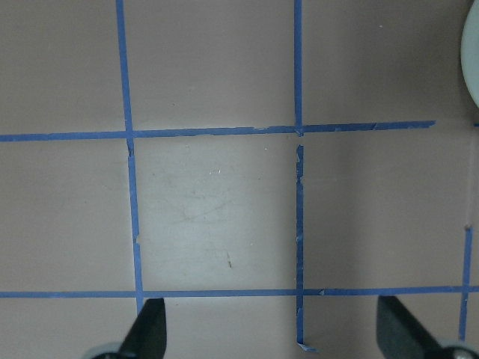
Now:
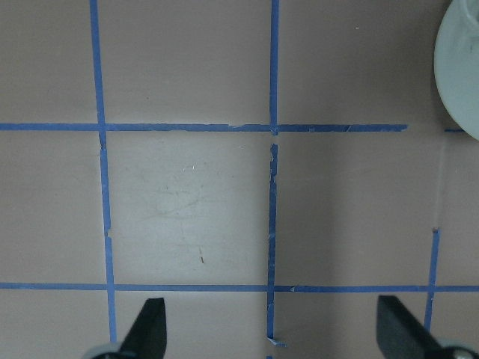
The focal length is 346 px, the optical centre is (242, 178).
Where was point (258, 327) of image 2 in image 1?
[288, 332]
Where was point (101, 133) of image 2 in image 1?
[129, 140]
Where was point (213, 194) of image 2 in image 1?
[240, 198]
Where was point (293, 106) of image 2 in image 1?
[318, 107]
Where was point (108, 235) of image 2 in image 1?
[137, 242]
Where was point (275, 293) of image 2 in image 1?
[305, 297]
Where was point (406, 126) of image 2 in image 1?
[434, 121]
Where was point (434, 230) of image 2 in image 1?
[466, 228]
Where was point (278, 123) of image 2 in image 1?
[303, 123]
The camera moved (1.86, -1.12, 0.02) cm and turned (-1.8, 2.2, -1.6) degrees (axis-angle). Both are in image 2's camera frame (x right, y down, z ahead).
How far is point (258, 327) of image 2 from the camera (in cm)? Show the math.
Match in image 1: (288, 332)
Lens distortion: small
Corrected for the turn = (288, 332) rotated by (1.8, -2.2, 1.6) degrees = (270, 320)
Disparity in x = 270 - 258 = 12 px
Pixels from centre = 270 - 242 = 28 px
Depth = (focal length × move right - pixels from centre × move ahead) / disparity = (346 × 1.86 - 28 × 0.02) / 12 = (643.56 - 0.56) / 12 = 643 / 12 = 53.6 cm
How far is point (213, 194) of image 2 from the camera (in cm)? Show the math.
Match in image 1: (240, 198)
Lens distortion: small
Corrected for the turn = (240, 198) rotated by (1.8, -2.2, 1.6) degrees = (226, 187)
Disparity in x = 226 - 213 = 13 px
Pixels from centre = 226 - 242 = -16 px
Depth = (focal length × move right - pixels from centre × move ahead) / disparity = (346 × 1.86 - (-16) × 0.02) / 13 = (643.56 - (-0.32)) / 13 = 643.88 / 13 = 49.5 cm
